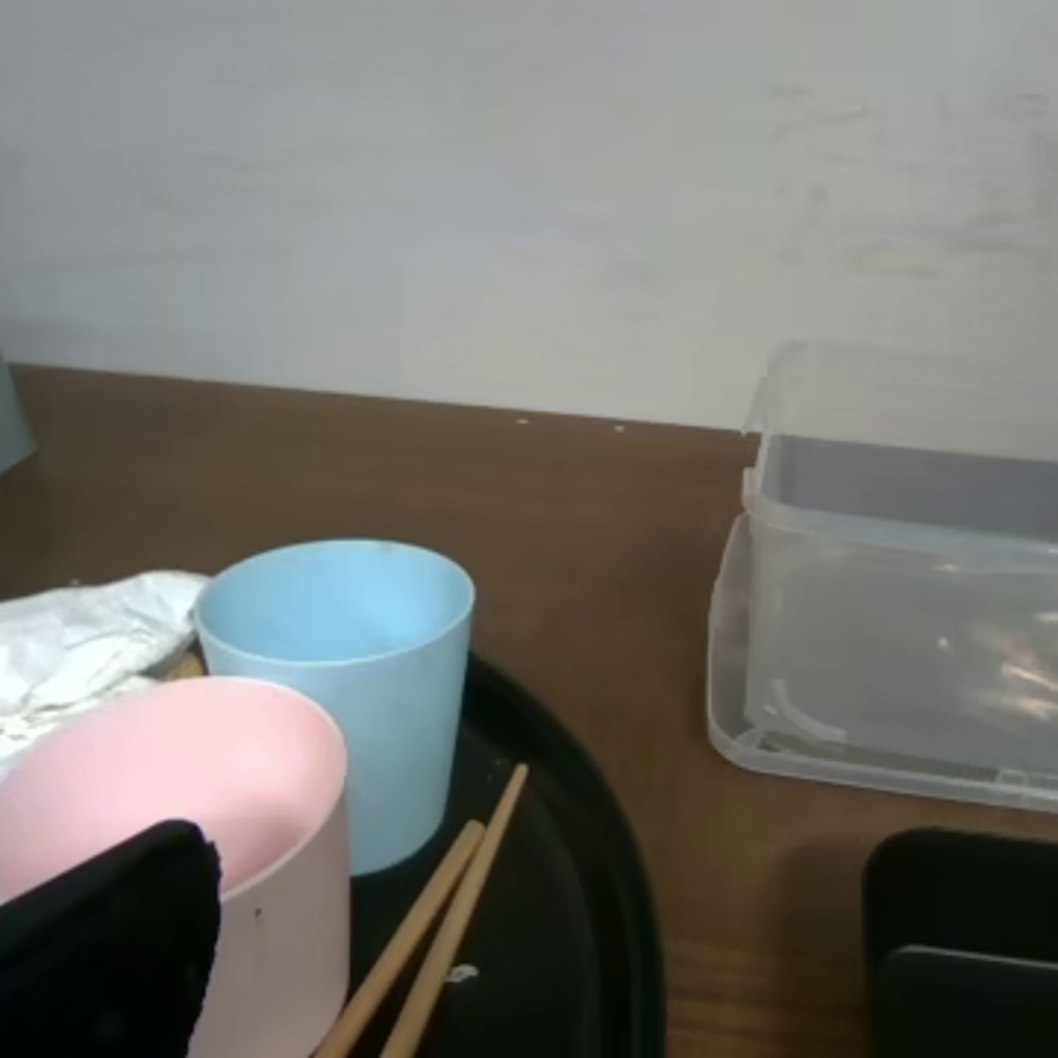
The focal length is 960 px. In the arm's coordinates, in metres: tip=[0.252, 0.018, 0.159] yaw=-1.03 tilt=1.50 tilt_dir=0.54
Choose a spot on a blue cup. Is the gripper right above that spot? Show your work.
Blue cup: pixel (336, 618)
Going straight down, the gripper lands: below the picture
Gap right in the picture ≈ -0.103 m
Gap up in the picture ≈ 0.189 m
Picture right, in the arm's axes = (cos(yaw), sin(yaw)) = (cos(-1.03), sin(-1.03)) = (0.515, -0.857)
Picture up, in the arm's axes = (-sin(yaw), cos(yaw)) = (0.857, 0.515)
Move = gap right × picture right + gap up × picture up = -0.103 × (0.515, -0.857) + 0.189 × (0.857, 0.515) = (0.109, 0.186) m
Goal = tip + move = (0.252, 0.018) + (0.109, 0.186) = (0.361, 0.204) m
Distance to move = √(0.109² + 0.186²) = 0.216 m
Lined up (within 0.02 m)? 0.216 ≥ 0.02, so no
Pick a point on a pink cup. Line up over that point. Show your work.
Pink cup: pixel (213, 750)
Going straight down, the gripper lands: below the picture
Gap right in the picture ≈ -0.112 m
Gap up in the picture ≈ 0.119 m
Picture right, in the arm's axes = (cos(yaw), sin(yaw)) = (cos(-1.03), sin(-1.03)) = (0.515, -0.857)
Picture up, in the arm's axes = (-sin(yaw), cos(yaw)) = (0.857, 0.515)
Move = gap right × picture right + gap up × picture up = -0.112 × (0.515, -0.857) + 0.119 × (0.857, 0.515) = (0.044, 0.157) m
Goal = tip + move = (0.252, 0.018) + (0.044, 0.157) = (0.296, 0.175) m
Distance to move = √(0.044² + 0.157²) = 0.163 m
Lined up to begin with (within 0.02 m)? 0.163 ≥ 0.02, so no
